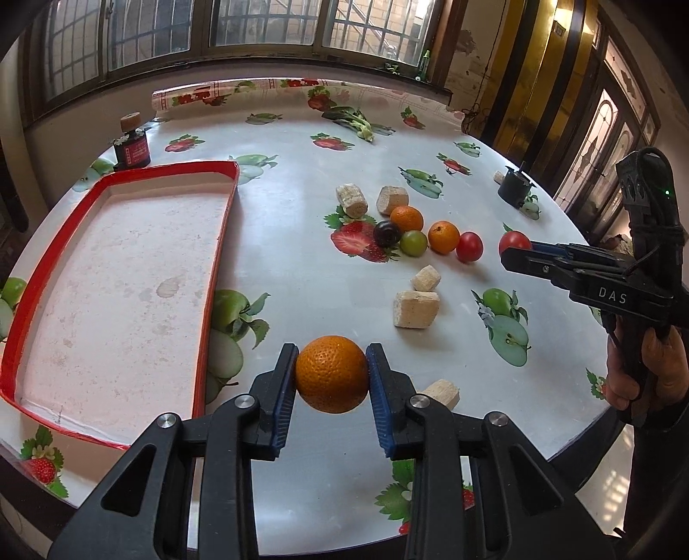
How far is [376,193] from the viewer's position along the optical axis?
332mm

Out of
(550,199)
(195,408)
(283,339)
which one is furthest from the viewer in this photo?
(550,199)

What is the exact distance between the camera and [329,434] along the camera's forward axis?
0.473 feet

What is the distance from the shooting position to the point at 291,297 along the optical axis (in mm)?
207

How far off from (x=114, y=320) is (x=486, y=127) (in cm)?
181.0

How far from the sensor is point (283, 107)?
0.55 meters

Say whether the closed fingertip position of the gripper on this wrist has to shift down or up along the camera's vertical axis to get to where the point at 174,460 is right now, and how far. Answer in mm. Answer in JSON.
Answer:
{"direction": "down", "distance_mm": 17}

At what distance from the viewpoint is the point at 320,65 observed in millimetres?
1003

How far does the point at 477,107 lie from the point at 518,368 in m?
1.68

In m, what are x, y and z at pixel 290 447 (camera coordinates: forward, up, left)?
(0.135, -0.098, 0.024)

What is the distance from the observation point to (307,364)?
4.14 inches

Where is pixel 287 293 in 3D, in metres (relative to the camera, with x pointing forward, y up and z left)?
(0.208, -0.008, 0.035)

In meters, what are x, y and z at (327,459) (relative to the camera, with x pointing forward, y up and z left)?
(0.133, -0.106, 0.002)

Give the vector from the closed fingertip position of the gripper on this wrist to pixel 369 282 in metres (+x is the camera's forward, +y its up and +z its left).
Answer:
(0.098, 0.035, -0.034)

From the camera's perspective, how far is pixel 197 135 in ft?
1.33

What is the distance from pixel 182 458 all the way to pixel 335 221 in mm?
254

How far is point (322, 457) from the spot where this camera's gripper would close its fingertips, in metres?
0.07

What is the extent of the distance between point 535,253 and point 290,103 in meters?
0.63

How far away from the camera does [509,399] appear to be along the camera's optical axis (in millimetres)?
170

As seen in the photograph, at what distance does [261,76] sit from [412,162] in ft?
3.64

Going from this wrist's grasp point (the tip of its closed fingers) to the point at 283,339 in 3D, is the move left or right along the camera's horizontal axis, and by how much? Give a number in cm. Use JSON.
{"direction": "left", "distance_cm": 3.3}

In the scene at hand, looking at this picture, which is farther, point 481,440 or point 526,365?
point 526,365

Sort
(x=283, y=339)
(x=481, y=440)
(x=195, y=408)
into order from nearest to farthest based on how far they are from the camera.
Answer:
(x=481, y=440) < (x=195, y=408) < (x=283, y=339)

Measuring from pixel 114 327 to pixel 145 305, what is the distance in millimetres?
34

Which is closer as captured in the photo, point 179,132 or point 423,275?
point 423,275

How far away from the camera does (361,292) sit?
0.22 metres

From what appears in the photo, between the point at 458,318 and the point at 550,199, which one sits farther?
the point at 550,199
